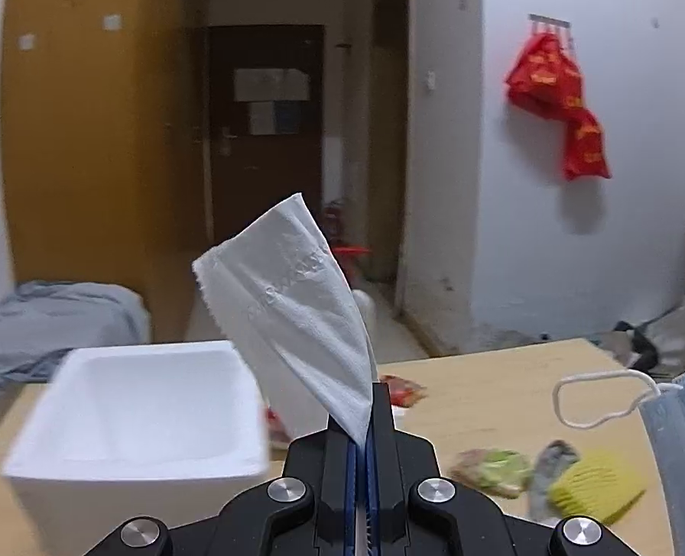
Which has the larger depth value, the point at (420, 213) or the point at (211, 8)?
[A] the point at (211, 8)
[B] the point at (420, 213)
A
Say which is more distant from the camera: the point at (293, 172) or the point at (313, 441).
[A] the point at (293, 172)
[B] the point at (313, 441)
A
How far is the point at (337, 49) from me, looking through this camera?
[A] 48.4 feet
[B] 94.5 feet
[C] 12.7 feet
[D] 24.8 feet
C
Tell me the distance between the point at (420, 213) and the point at (211, 8).
[A] 19.1 feet
[B] 38.9 feet
[C] 79.2 feet
[D] 9.4 feet
D
